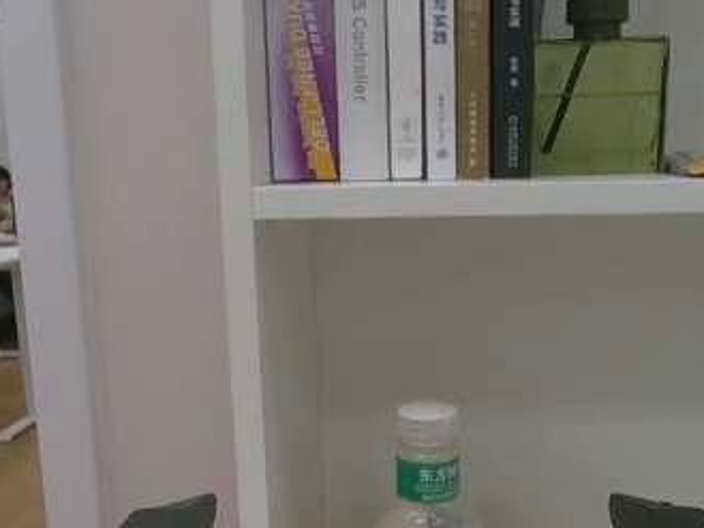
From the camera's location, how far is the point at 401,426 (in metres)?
0.52

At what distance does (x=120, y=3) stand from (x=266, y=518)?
0.45 metres

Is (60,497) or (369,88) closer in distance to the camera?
(369,88)

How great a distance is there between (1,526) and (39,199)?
7.144 ft

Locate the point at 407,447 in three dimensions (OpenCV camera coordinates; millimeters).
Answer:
(34, 114, 515)

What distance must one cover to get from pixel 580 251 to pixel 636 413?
150 mm

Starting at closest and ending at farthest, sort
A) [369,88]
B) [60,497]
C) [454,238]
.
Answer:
[369,88] < [454,238] < [60,497]

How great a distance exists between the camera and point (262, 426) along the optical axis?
49.2 cm

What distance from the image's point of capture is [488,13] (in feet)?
1.64

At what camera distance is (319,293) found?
2.368 feet

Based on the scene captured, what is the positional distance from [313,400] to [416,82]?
0.964 feet

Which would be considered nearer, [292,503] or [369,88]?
[369,88]

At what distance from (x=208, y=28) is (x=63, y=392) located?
0.34m

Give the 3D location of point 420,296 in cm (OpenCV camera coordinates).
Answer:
(5.8, 2.8, 71.5)

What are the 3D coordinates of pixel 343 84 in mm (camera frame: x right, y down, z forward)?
(-5, -108, 519)

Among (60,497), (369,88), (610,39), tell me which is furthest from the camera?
(60,497)

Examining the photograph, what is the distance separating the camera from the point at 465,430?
72.6cm

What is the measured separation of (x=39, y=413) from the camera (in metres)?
0.76

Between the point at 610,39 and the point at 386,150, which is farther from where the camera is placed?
the point at 610,39

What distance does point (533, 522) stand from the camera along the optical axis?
73.2 cm

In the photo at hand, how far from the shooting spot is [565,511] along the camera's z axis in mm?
728

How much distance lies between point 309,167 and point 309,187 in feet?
0.18

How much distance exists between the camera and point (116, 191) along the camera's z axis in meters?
0.74
